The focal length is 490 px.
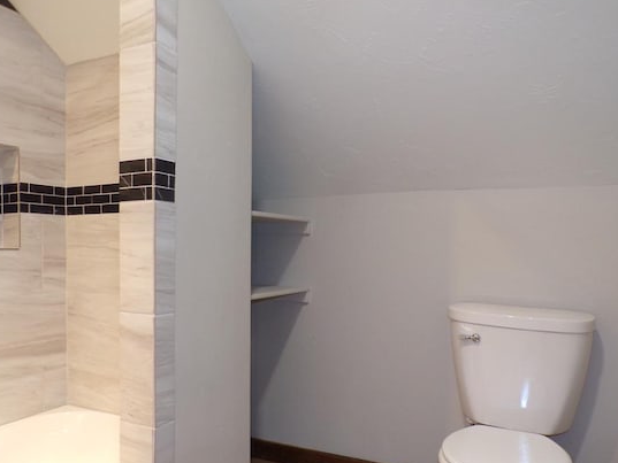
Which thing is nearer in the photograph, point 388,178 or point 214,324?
point 214,324

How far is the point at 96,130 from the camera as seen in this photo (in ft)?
6.20

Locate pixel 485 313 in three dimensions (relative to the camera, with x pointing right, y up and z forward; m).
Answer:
(0.64, -0.30, 1.74)

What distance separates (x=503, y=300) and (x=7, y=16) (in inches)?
83.5

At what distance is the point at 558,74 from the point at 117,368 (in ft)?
6.01

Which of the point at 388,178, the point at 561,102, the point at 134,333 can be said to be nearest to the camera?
the point at 134,333

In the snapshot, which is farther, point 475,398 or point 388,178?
point 388,178

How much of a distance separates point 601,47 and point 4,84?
6.43ft

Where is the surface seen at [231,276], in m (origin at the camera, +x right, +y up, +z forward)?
(-0.26, -0.15, 1.67)

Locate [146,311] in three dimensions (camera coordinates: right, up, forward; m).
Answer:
(-0.45, -0.22, 1.34)

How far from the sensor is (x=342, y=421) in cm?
227

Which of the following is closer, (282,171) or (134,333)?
(134,333)

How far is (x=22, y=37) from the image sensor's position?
1808 millimetres

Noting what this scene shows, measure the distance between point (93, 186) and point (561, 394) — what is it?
1.85 metres

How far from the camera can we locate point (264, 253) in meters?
2.50

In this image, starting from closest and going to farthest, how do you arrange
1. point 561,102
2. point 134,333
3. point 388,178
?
point 134,333 → point 561,102 → point 388,178

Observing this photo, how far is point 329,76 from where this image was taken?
179 centimetres

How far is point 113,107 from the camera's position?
6.08ft

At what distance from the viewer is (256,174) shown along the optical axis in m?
2.35

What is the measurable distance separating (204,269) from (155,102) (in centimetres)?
51

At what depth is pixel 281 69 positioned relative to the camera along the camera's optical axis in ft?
5.97

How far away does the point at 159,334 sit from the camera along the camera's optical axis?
53.0 inches

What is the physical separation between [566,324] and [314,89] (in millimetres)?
1223
